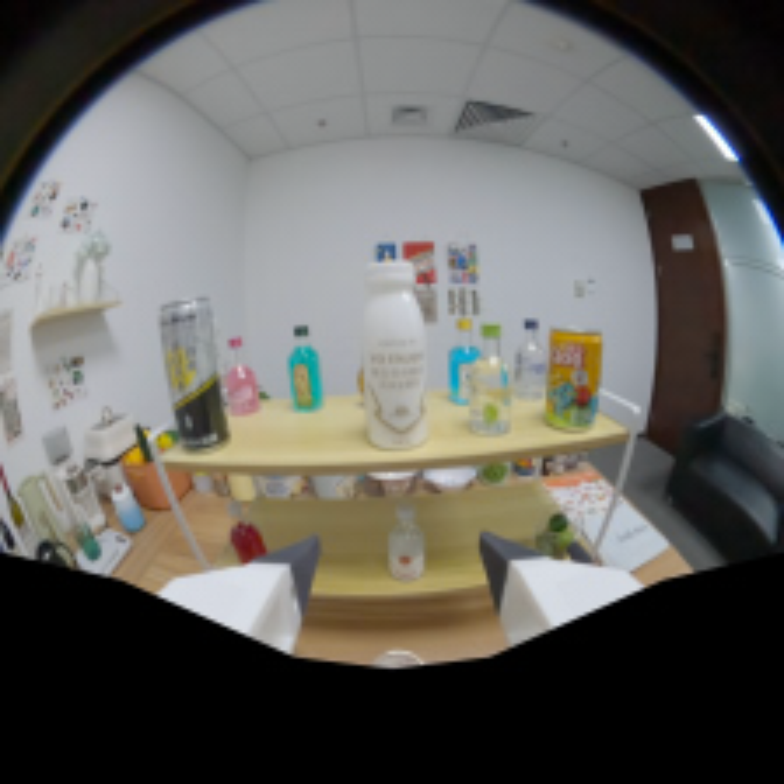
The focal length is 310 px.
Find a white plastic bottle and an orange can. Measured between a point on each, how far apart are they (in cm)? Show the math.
White plastic bottle: pixel (393, 337), depth ≈ 22.2 cm
Orange can: pixel (575, 355), depth ≈ 23.0 cm
Gap across the image ≈ 15.8 cm
Depth gap = 23.0 − 22.2 = 0.8 cm
Distance = √(gap across the image² + depth gap²) = √(15.8² + 0.8²) = 15.8 cm
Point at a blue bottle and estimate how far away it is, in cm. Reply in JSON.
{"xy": [463, 355], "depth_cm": 33.9}
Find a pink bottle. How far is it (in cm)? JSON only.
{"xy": [239, 383], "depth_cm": 34.7}
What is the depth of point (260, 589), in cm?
7.1
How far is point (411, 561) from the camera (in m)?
0.283
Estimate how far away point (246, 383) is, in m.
0.351
